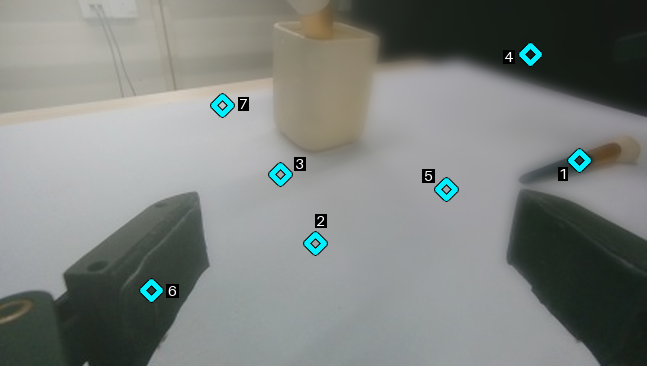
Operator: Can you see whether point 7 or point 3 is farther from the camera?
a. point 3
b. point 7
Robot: b
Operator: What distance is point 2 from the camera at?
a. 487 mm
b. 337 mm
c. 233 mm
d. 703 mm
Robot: c
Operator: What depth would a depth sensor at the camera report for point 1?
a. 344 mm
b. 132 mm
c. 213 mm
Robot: a
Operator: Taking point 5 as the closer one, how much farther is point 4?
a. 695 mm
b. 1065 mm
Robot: a
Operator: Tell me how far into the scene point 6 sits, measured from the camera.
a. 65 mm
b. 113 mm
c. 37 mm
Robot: a
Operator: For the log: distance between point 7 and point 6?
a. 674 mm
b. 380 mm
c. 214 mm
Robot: b
